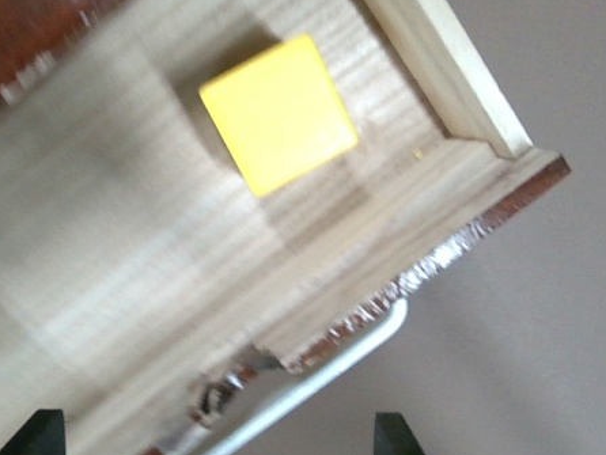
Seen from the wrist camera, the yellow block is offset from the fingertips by 0.8 in right.
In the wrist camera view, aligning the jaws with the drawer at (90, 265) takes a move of 2.9 in left and 1.6 in up.
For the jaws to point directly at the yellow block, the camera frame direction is up.
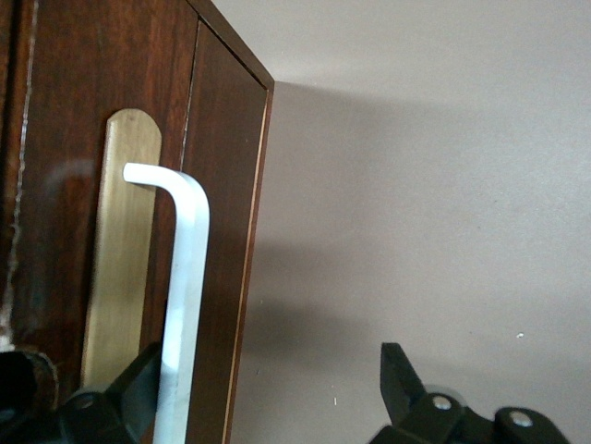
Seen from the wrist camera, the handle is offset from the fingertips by 1.1 in left.
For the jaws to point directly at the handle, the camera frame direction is up.
